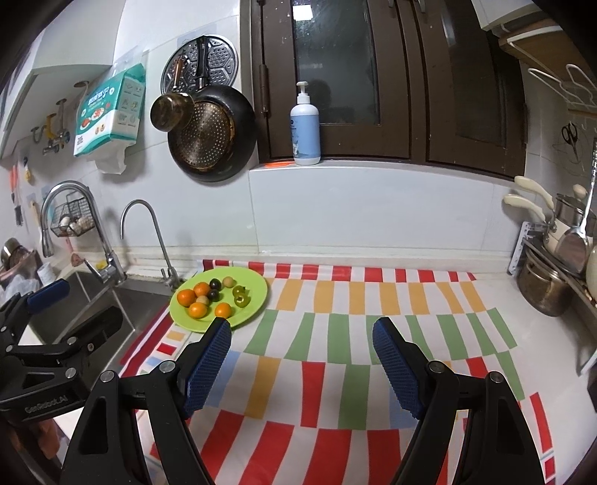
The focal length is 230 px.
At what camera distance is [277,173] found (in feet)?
1.527

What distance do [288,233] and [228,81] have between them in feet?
1.255

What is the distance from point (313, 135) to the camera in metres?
0.426

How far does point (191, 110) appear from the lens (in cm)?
35.9

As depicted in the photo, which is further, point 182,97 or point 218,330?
point 182,97

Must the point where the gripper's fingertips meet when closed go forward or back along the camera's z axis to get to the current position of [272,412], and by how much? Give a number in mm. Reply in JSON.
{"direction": "forward", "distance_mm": 126}

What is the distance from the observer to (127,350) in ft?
1.101

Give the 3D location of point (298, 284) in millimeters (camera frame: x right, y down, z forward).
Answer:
(-8, 61, 512)

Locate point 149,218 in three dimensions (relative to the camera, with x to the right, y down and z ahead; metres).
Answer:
(-0.454, -0.115, 0.565)

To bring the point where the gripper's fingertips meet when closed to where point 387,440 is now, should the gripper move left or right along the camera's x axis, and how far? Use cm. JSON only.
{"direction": "right", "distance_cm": 10.5}

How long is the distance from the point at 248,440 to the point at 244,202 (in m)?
0.465

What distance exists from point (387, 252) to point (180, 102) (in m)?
0.562

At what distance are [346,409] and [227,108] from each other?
0.541 metres

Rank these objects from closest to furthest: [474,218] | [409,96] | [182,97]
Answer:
1. [182,97]
2. [409,96]
3. [474,218]

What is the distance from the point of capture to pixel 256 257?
0.558 m

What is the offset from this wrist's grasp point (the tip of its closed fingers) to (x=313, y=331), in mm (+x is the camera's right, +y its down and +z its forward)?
(19, 93, 259)

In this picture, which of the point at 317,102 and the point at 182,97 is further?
the point at 317,102

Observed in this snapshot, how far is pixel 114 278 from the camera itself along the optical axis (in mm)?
564

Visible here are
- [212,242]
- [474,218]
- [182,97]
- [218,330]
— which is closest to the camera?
[218,330]

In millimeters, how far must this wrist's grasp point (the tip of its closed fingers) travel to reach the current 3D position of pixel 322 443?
208

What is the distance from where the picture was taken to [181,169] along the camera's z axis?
46.3 centimetres

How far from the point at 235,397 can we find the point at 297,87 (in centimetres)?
61.6

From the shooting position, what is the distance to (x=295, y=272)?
54.3 centimetres

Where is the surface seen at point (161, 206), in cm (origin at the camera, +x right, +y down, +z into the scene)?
(-39.1, -13.9, 53.9)

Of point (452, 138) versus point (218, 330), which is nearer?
point (218, 330)

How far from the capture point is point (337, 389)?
28.3 centimetres

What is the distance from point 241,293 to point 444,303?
0.423m
